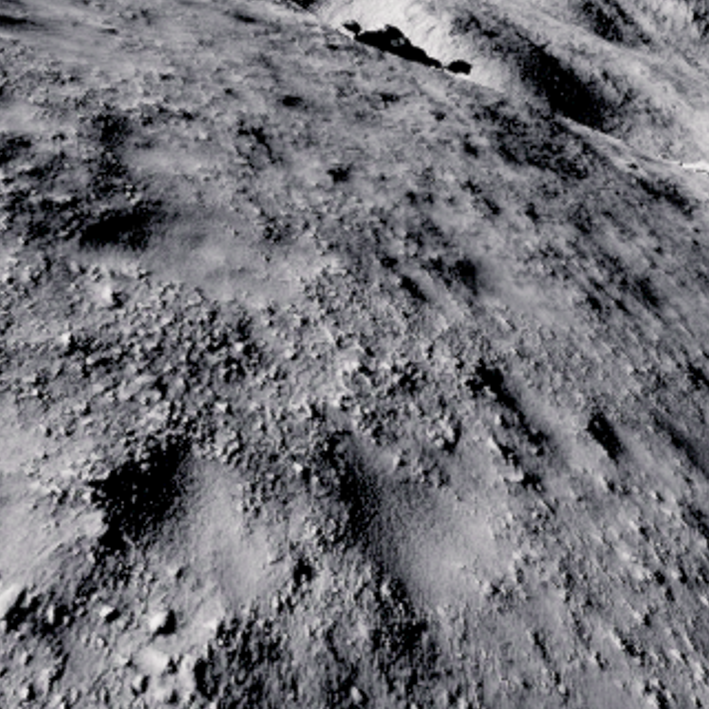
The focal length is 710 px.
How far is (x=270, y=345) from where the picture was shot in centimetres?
458

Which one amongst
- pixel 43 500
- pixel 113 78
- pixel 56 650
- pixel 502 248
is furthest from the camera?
pixel 502 248

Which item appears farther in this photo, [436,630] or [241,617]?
[436,630]

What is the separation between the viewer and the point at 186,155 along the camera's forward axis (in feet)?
21.0

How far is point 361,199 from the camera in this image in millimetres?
7914

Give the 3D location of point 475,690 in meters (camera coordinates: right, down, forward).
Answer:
(0.48, 1.34, 3.26)

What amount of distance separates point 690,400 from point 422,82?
10.9 m

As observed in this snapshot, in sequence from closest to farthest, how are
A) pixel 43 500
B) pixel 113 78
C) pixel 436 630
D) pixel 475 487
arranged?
pixel 43 500 → pixel 436 630 → pixel 475 487 → pixel 113 78

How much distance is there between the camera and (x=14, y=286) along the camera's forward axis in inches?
147

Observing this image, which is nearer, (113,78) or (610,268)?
(113,78)

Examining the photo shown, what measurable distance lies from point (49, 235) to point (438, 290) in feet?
12.3

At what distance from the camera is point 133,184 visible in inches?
214

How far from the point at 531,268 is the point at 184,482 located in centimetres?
674

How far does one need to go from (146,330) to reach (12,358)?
865 millimetres

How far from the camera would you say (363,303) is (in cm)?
579

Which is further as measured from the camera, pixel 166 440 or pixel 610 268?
pixel 610 268

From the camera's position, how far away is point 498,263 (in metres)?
8.55

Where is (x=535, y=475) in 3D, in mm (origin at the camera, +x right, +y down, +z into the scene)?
(1162, 742, 4937)

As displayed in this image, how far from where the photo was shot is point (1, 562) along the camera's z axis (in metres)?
2.54

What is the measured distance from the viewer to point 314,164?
808 centimetres

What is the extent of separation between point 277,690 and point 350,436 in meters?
1.65

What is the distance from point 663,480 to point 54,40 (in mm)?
7365

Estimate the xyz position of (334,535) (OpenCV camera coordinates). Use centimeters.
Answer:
(-11, 81, 352)
